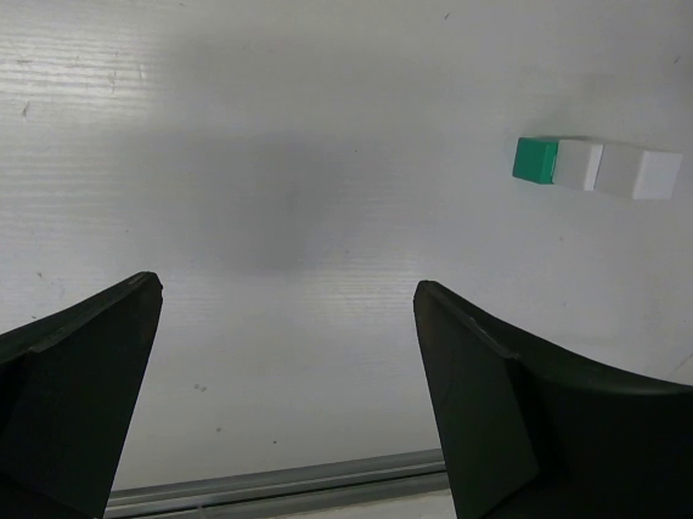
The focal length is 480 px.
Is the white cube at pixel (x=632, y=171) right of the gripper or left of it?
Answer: right
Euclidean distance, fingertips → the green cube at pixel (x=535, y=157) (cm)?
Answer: 26.3 cm
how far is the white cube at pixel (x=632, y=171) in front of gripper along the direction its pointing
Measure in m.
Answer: 0.126 m
